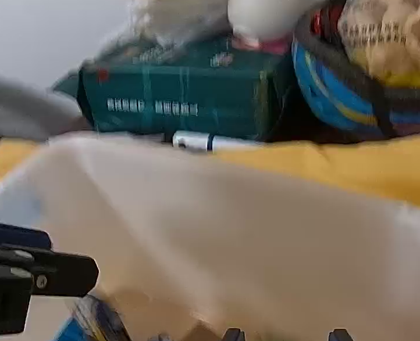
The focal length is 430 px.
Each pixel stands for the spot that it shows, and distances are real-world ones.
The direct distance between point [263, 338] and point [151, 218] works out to 11.2 cm.
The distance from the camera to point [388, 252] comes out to 19.3 cm.
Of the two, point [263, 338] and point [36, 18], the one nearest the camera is point [263, 338].
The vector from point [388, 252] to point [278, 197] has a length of 6.1 cm.
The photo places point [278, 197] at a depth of 21.3 cm.
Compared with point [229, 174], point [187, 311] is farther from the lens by 8.6 cm.
